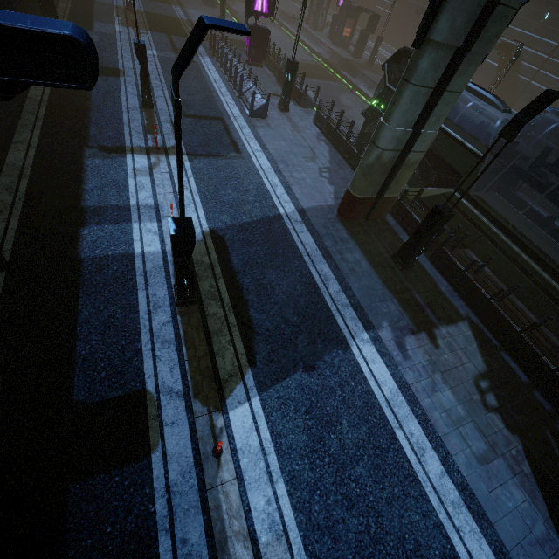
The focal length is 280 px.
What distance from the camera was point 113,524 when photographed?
452 centimetres

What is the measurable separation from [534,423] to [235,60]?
23.4 metres

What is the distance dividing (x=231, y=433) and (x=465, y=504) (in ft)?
16.7

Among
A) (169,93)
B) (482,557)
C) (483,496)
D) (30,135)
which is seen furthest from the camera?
(169,93)

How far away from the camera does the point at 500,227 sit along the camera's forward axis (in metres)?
9.63

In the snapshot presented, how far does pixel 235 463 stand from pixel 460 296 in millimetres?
8957

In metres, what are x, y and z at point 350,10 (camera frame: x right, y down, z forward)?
(7.62, -28.74, 29.91)

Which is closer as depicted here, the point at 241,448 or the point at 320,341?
the point at 241,448

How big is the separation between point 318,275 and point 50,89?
47.8 feet

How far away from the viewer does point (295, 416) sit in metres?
6.16

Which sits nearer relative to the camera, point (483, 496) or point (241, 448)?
point (241, 448)

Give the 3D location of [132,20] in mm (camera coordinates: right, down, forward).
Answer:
(-10424, -18343, 19797)

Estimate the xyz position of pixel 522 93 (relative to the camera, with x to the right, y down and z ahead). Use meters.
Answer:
(24.23, -18.58, 27.84)

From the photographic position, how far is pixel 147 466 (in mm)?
5062

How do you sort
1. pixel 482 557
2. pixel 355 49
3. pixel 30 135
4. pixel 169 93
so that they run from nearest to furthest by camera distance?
pixel 482 557
pixel 30 135
pixel 169 93
pixel 355 49

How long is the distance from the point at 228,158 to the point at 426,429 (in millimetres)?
11856

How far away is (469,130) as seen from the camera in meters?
12.4

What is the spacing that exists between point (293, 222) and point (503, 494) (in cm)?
916

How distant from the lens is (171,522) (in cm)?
468

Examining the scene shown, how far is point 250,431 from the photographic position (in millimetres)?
5777

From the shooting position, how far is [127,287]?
23.6ft

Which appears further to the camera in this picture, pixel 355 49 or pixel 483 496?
pixel 355 49

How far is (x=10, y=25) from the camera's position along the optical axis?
371 cm
